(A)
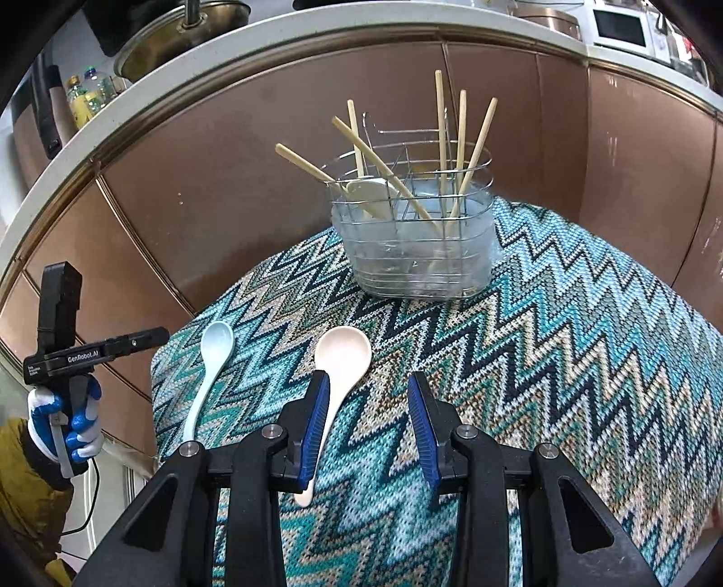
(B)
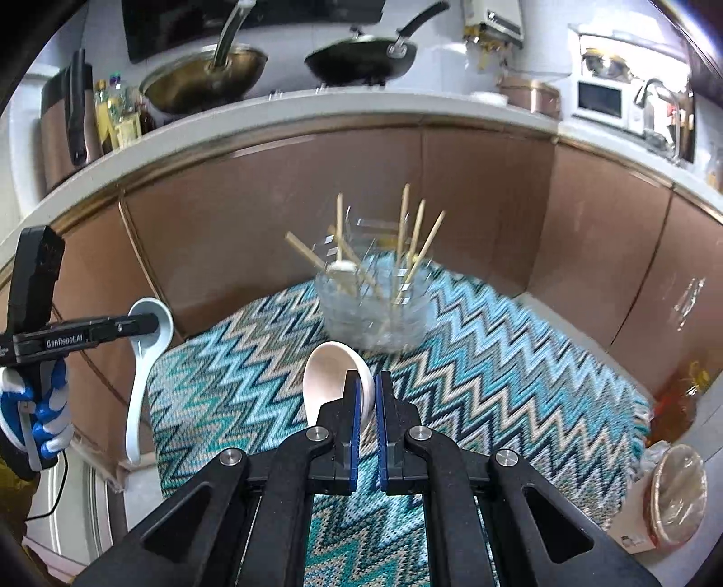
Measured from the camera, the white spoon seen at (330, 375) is 0.135 metres away.
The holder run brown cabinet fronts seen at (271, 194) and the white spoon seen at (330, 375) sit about 0.388 metres from each other.
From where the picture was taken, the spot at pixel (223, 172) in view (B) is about 0.357 metres away.
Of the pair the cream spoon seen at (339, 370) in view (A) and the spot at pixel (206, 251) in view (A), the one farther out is the spot at pixel (206, 251) in view (A).
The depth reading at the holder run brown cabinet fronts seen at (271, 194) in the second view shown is 0.419 metres.
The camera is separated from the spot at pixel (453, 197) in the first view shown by 0.181 metres.
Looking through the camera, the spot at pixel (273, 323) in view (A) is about 0.298 metres away.
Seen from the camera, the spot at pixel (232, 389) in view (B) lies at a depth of 0.333 metres.
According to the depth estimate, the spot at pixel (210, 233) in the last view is 0.402 metres from the camera.
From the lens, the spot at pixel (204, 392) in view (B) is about 0.325 metres away.
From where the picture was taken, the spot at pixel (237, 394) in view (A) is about 0.243 metres away.
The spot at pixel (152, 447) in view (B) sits 0.566 metres from the camera.
